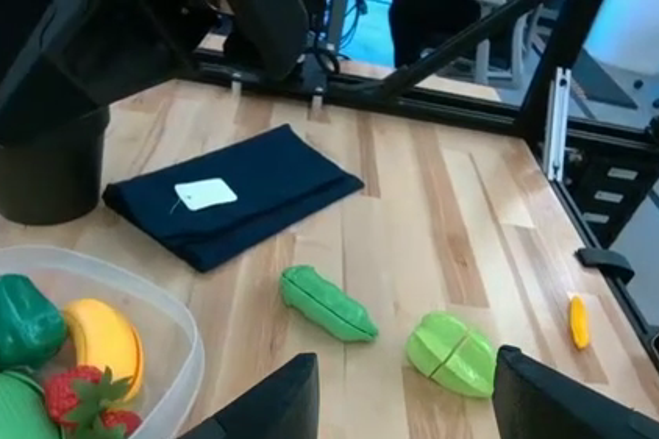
If the gripper closed right now aiming at the green pepper located at column 16, row 321, on which side of the green pepper located at column 16, row 321, from the camera's view, would the gripper close, right or left?
Right.

If this photo were printed and then turned round through a half circle, which side would the banana be on, right or left?
Right.

